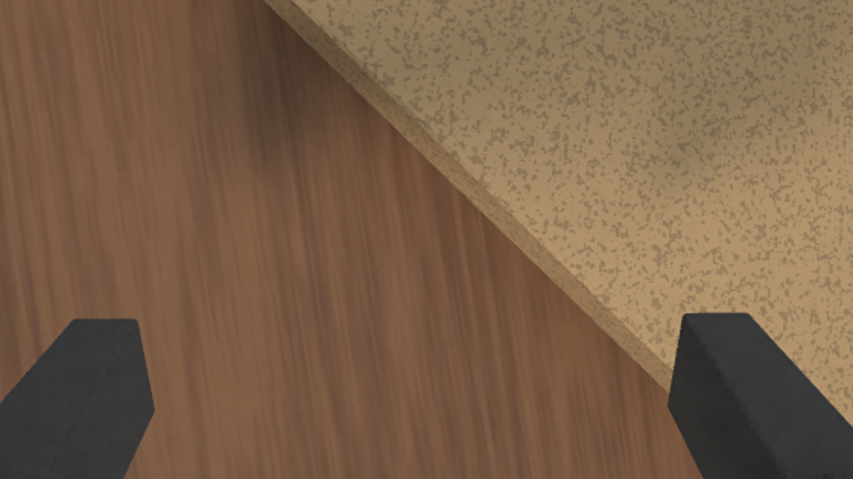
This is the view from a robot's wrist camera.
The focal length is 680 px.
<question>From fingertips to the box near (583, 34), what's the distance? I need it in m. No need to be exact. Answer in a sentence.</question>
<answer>The distance separating the box near (583, 34) from the fingertips is 0.08 metres.</answer>
